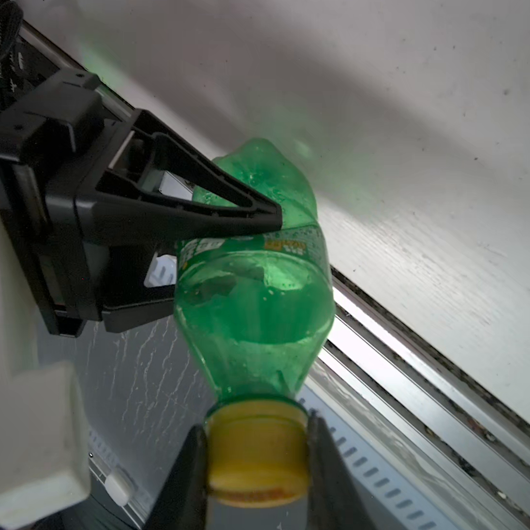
Checking: how far is the orange-yellow cap at x=256, y=464 from my camera right now? Roughly is fine.
3 in.
